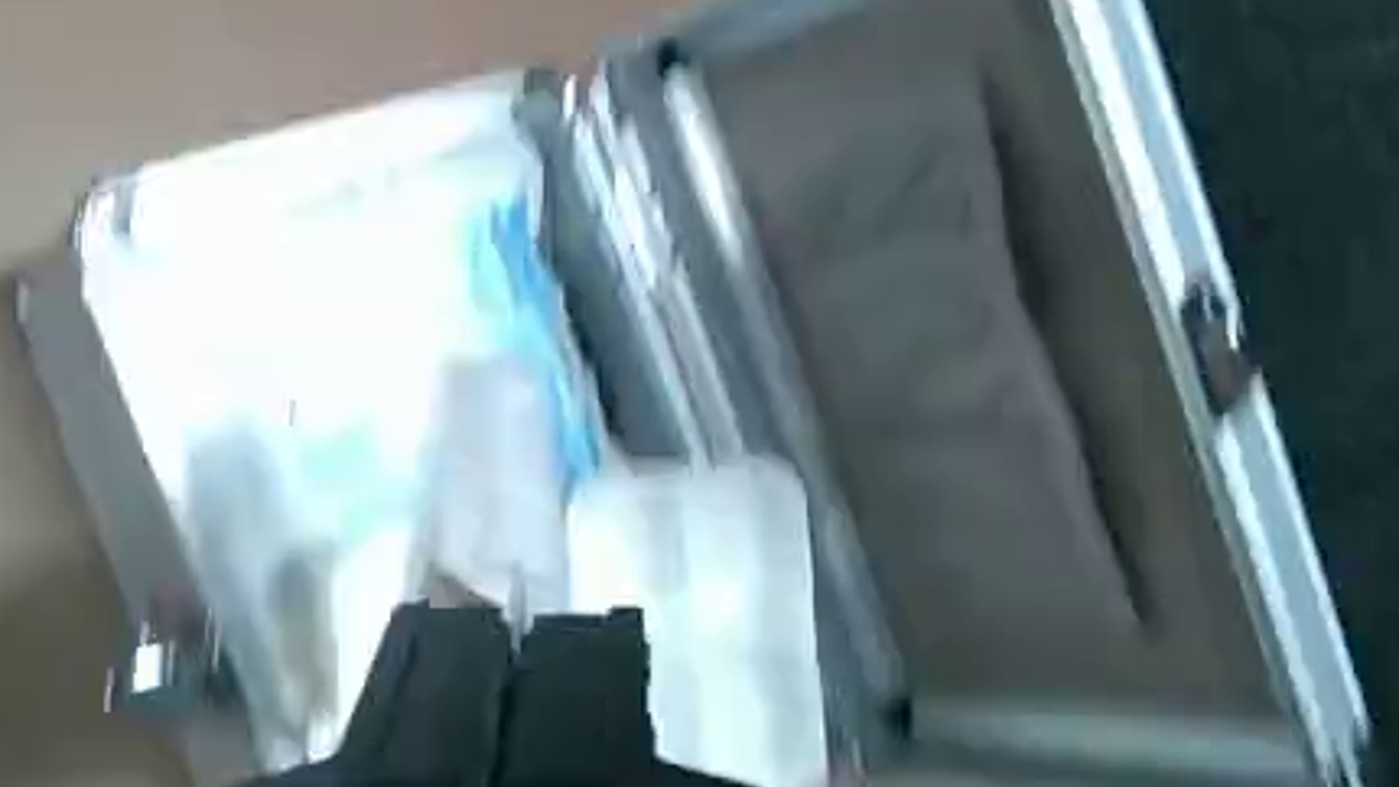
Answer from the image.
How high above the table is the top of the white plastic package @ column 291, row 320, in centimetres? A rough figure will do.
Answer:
11 centimeters
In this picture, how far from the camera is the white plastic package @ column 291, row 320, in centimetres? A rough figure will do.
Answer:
36 centimeters
